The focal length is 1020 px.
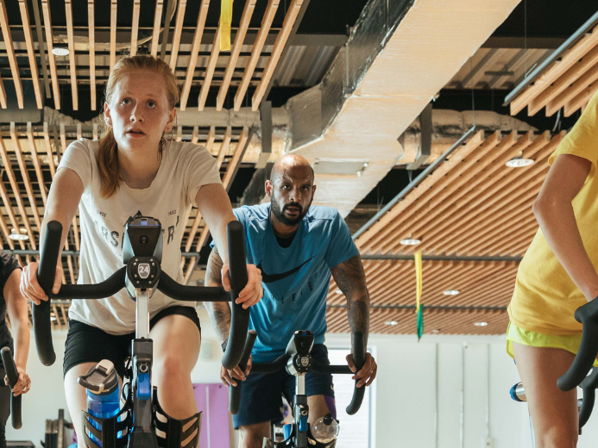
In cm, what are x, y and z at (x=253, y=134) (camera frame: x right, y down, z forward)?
(-30, -58, 672)

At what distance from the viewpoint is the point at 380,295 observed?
13.5 meters

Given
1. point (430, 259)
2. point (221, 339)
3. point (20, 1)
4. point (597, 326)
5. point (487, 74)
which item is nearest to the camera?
point (597, 326)

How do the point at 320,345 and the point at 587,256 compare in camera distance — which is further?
the point at 320,345

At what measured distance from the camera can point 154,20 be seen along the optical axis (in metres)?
4.59

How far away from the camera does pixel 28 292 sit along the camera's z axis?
6.06 ft

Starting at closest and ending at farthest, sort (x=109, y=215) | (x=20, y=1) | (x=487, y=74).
1. (x=109, y=215)
2. (x=20, y=1)
3. (x=487, y=74)

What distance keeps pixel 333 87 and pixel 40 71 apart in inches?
79.2

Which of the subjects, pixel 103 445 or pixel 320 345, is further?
pixel 320 345

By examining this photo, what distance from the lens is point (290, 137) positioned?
23.2ft

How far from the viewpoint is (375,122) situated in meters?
6.26

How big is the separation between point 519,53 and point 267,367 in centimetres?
509

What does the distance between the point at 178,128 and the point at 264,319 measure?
333 centimetres

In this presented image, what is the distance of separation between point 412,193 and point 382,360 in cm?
1079

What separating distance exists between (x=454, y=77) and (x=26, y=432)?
1231cm

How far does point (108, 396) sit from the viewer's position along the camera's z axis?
6.73 ft

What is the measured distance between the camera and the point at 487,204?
853 cm

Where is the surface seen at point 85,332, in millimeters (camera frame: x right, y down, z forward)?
(-550, 283, 2602)

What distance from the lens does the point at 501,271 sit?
11801 mm

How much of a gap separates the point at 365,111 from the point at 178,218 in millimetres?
3610

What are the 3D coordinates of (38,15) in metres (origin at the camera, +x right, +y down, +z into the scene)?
(-1.25, -1.01, 4.81)

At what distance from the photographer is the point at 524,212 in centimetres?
885
